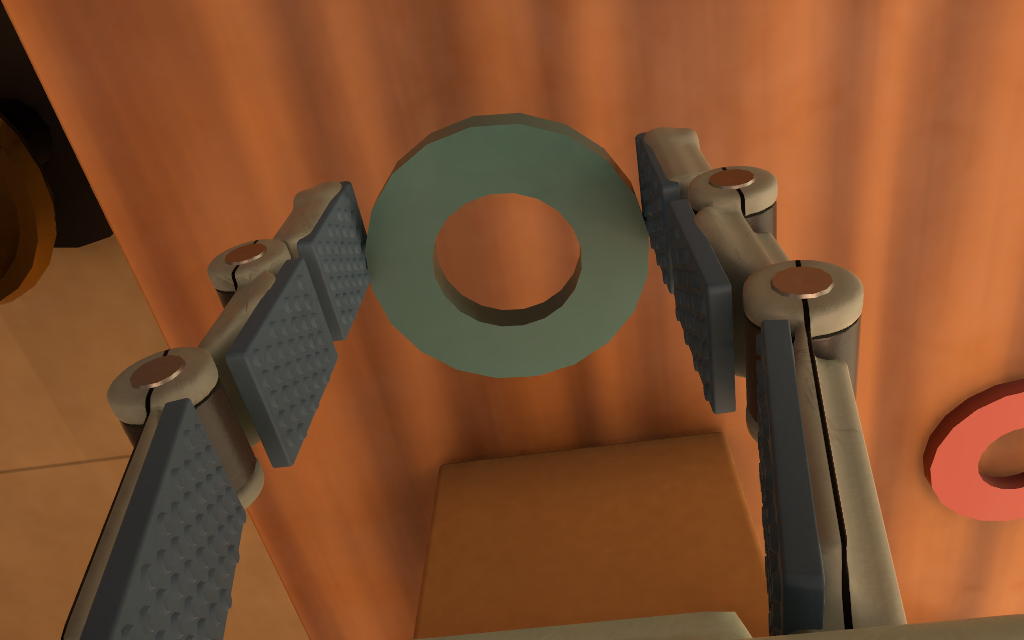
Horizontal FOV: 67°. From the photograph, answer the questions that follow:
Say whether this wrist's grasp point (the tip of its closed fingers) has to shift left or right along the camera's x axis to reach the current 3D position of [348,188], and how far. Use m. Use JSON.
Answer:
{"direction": "left", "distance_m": 0.035}

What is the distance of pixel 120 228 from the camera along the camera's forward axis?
0.300 metres

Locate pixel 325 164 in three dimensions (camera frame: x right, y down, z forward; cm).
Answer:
(-6.8, -5.7, 28.5)

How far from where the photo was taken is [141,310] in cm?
125.2

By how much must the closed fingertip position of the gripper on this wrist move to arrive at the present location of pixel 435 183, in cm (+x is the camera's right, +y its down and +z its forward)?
(-1.4, -1.4, 0.6)

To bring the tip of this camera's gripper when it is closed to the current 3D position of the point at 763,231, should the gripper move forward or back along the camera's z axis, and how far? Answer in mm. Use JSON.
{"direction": "back", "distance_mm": 29}

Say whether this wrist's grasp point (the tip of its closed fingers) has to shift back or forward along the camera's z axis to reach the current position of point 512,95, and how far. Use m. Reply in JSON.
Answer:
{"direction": "forward", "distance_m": 0.101}

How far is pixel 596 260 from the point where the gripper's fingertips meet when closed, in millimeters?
28

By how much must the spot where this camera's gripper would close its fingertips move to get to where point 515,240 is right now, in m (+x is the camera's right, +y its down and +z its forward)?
(0.005, -0.013, 0.129)

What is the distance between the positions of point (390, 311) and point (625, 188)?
0.065 m

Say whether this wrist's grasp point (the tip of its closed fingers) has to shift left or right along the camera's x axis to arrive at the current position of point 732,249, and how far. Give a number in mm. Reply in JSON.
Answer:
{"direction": "right", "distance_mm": 38}

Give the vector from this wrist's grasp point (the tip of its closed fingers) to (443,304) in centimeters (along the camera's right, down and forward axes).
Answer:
(-1.4, 1.3, 2.3)

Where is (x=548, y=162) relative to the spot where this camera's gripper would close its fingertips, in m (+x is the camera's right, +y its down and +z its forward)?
(0.011, -0.018, 0.003)

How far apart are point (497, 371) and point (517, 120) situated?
0.066 metres

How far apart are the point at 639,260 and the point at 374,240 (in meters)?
0.063

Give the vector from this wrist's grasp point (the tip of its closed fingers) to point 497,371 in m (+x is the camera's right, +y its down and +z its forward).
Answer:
(0.000, 0.031, 0.033)

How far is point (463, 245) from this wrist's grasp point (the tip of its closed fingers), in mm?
133

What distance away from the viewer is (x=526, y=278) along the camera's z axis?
0.307 meters

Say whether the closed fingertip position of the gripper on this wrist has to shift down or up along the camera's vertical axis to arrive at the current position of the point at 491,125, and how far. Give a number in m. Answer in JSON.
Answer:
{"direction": "up", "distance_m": 0.025}

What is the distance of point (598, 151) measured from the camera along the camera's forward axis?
0.174 metres
